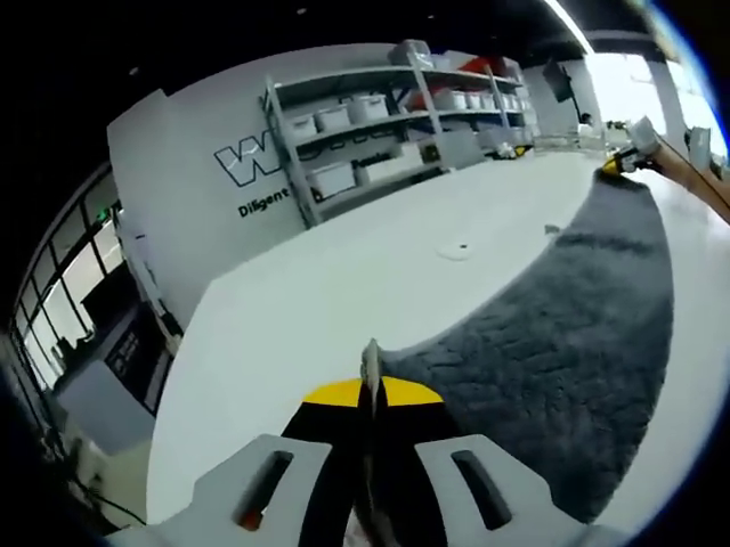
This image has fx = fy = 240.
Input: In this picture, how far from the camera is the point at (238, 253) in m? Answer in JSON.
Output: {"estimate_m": 2.13}
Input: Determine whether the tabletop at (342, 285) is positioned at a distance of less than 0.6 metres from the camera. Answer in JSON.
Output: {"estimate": true}
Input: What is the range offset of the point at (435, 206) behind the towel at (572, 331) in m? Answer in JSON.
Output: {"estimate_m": 0.42}
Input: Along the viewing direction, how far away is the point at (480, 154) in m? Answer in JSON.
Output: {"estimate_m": 2.18}
